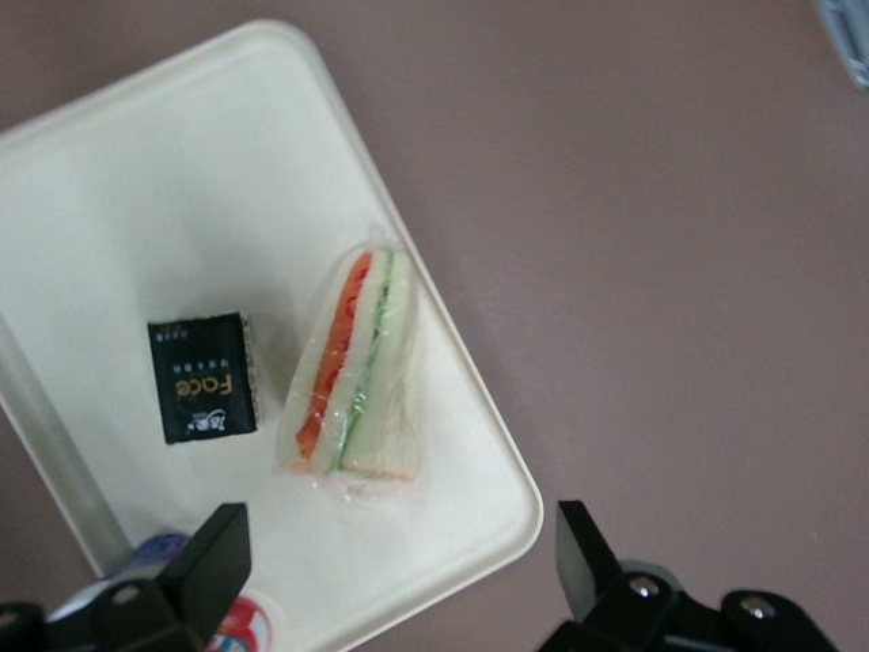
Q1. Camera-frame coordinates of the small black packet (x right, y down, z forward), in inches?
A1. -5.5, 1.2, 12.0

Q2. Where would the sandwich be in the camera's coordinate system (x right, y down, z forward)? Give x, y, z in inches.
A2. -2.0, 1.1, 12.8

